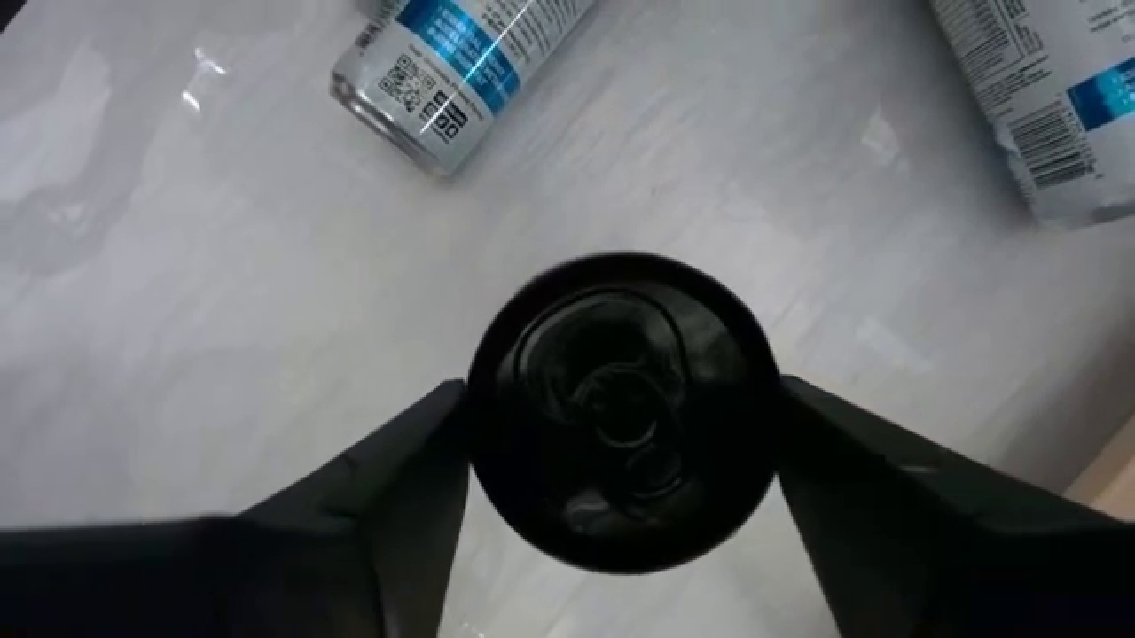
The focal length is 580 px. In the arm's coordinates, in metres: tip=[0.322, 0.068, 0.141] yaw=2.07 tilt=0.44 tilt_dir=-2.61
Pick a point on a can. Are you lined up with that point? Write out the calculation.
Can: at (1047, 50)
Spot straight below the gripper: (621, 415)
Offset right in the picture ≈ 0.158 m
Offset up in the picture ≈ 0.120 m
Picture right, in the arm's axes = (cos(yaw), sin(yaw)) = (cos(2.07), sin(2.07)) = (-0.479, 0.878)
Picture up, in the arm's axes = (-sin(yaw), cos(yaw)) = (-0.878, -0.479)
Move = offset right × picture right + offset up × picture up = 0.158 × (-0.479, 0.878) + 0.120 × (-0.878, -0.479) = (-0.181, 0.081) m
New position = tip + move = (0.322, 0.068) + (-0.181, 0.081) = (0.141, 0.149) m
Length of the move = √((-0.181)² + 0.081²) = 0.198 m
Lined up (within 0.02 m)? 0.198 ≥ 0.02, so no
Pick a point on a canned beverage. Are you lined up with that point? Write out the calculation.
Canned beverage: at (444, 59)
Spot straight below the gripper: (621, 415)
Offset right in the picture ≈ -0.054 m
Offset up in the picture ≈ 0.114 m
Picture right, in the arm's axes = (cos(yaw), sin(yaw)) = (cos(2.07), sin(2.07)) = (-0.479, 0.878)
Picture up, in the arm's axes = (-sin(yaw), cos(yaw)) = (-0.878, -0.479)
Move = offset right × picture right + offset up × picture up = -0.054 × (-0.479, 0.878) + 0.114 × (-0.878, -0.479) = (-0.074, -0.102) m
New position = tip + move = (0.322, 0.068) + (-0.074, -0.102) = (0.248, -0.034) m
Length of the move = √((-0.074)² + (-0.102)²) = 0.126 m
Lined up (within 0.02 m)? 0.126 ≥ 0.02, so no
